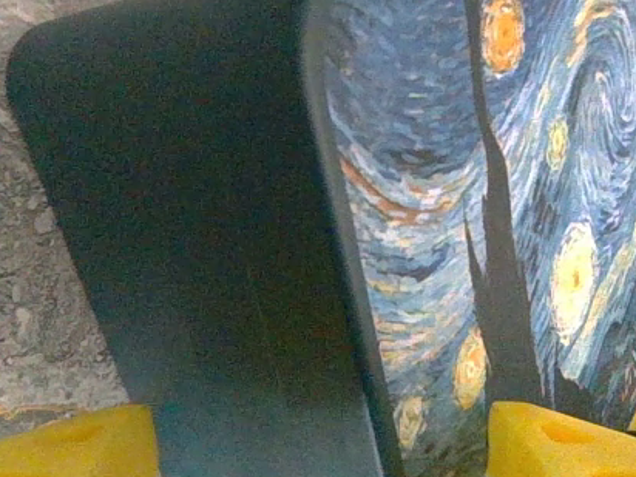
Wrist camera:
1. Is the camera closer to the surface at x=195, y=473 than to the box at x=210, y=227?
no
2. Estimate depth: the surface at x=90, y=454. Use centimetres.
7.4 centimetres
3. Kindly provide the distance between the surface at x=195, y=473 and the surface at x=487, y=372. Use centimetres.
6.5 centimetres
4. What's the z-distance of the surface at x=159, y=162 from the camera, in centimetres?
7.7 centimetres
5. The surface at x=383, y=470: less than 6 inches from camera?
yes
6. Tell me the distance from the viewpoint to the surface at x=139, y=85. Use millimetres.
74 millimetres
